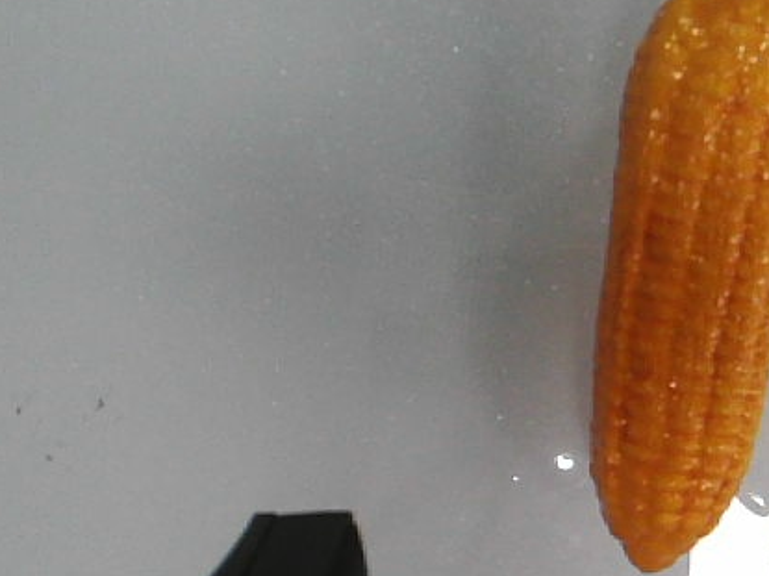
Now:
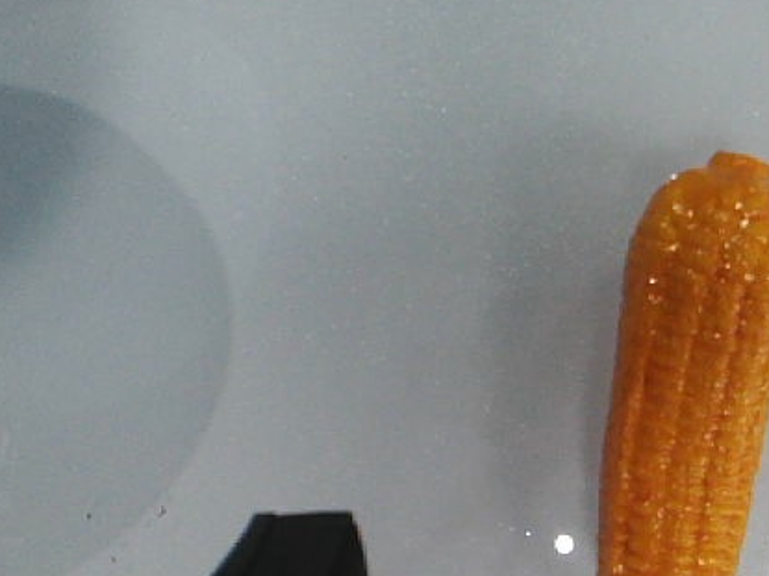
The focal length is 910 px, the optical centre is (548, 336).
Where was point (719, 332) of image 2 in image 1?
[735, 176]
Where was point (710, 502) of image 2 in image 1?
[721, 380]
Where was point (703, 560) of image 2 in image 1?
[712, 447]
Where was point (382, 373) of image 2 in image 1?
[343, 243]
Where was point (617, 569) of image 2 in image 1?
[614, 459]
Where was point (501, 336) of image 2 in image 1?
[478, 198]
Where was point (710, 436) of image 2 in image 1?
[723, 302]
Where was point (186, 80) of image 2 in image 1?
out of view
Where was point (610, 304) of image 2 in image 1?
[605, 158]
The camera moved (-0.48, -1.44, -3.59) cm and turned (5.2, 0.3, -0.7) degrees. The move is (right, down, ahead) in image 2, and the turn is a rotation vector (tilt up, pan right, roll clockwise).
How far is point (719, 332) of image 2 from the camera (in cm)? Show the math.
Same point in image 1: (735, 176)
Lens distortion: small
With the camera's turn undone = (735, 176) rotated by (-5.2, -0.3, 0.7) degrees = (729, 262)
Parallax in y = 262 − 332 = -70 px
Pixels from centre = 262 − 336 = -74 px
Depth = (focal length × move down − pixels from centre × move ahead) / parallax = (910 × (-1.44) − (-74) × (-3.59)) / (-70) = (-1310.4 − 265.66) / (-70) = -1576.06 / (-70) = 22.5 cm
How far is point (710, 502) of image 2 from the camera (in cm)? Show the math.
Same point in image 1: (721, 380)
Lens distortion: small
With the camera's turn undone = (721, 380) rotated by (-5.2, -0.3, 0.7) degrees = (716, 465)
Parallax in y = 465 − 502 = -37 px
Pixels from centre = 465 − 336 = 129 px
Depth = (focal length × move down − pixels from centre × move ahead) / parallax = (910 × (-1.44) − 129 × (-3.59)) / (-37) = (-1310.4 − (-463.11)) / (-37) = -847.29 / (-37) = 22.9 cm
